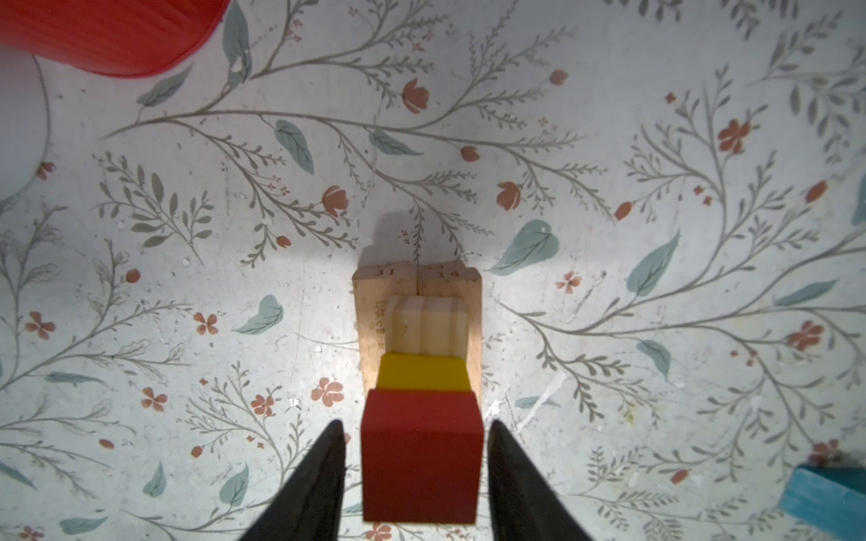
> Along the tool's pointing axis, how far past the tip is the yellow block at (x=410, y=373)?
approx. 0.008 metres
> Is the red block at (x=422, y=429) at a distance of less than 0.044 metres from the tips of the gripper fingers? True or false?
true
